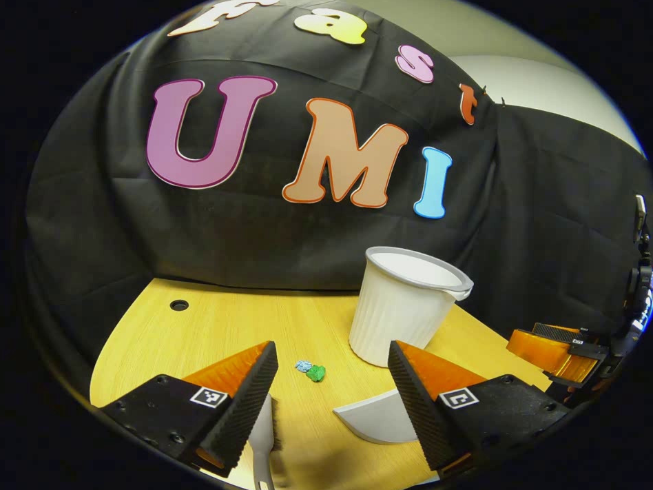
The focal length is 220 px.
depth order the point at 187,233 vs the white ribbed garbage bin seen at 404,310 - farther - The point at 187,233
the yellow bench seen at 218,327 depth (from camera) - 42.7 centimeters
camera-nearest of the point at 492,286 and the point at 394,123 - The point at 394,123
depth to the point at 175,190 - 39.1 centimeters
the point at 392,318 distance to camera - 34.0 centimeters
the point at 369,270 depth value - 38.1 centimeters
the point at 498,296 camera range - 60.0 centimeters
